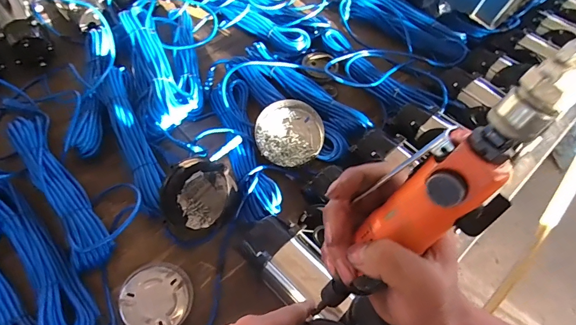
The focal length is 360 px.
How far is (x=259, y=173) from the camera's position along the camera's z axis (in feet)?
2.23

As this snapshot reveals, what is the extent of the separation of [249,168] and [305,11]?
0.58m

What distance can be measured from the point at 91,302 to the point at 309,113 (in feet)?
1.68

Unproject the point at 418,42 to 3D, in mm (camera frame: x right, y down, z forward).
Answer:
(342, -312, 942)

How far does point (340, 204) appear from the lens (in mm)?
241

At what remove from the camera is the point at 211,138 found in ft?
2.42

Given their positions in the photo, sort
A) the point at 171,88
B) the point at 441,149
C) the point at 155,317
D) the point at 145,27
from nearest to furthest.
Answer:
1. the point at 441,149
2. the point at 155,317
3. the point at 171,88
4. the point at 145,27

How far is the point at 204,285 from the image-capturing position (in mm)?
618

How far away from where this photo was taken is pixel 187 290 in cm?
60.4

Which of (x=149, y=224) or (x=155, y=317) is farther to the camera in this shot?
(x=149, y=224)

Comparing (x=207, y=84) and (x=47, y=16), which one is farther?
(x=47, y=16)

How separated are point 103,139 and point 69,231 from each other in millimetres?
239

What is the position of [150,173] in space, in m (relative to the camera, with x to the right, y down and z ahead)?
(-0.260, 0.021, 0.683)

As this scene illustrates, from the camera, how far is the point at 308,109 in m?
0.73

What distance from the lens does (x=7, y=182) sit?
655 mm

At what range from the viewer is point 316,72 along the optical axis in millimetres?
885

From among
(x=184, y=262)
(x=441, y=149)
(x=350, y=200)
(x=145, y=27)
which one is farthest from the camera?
(x=145, y=27)

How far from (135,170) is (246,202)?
0.732 feet

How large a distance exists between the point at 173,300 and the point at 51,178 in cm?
32.0

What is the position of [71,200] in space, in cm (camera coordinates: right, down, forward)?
(-38.4, 6.7, 63.9)

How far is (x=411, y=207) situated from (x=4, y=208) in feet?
2.31

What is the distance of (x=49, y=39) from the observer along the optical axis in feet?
2.83
